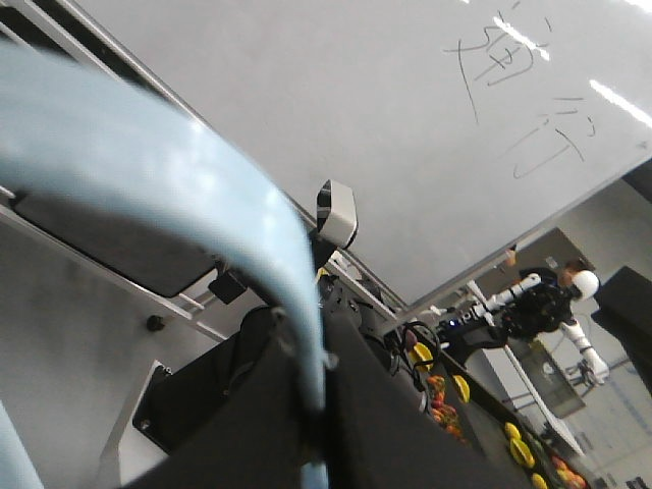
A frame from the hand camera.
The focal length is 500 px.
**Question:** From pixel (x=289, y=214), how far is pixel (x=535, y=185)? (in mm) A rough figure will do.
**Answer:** The distance is about 1096 mm.

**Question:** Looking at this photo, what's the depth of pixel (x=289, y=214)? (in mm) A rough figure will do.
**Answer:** Estimated at 100 mm.

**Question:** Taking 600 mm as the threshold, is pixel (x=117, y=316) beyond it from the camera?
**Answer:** Yes.

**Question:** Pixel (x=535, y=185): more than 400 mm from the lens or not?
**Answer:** Yes.

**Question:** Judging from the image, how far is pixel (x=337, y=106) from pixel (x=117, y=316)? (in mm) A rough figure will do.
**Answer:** Around 955 mm.

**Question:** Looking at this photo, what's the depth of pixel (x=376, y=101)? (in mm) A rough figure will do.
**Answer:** I'd say 894 mm.

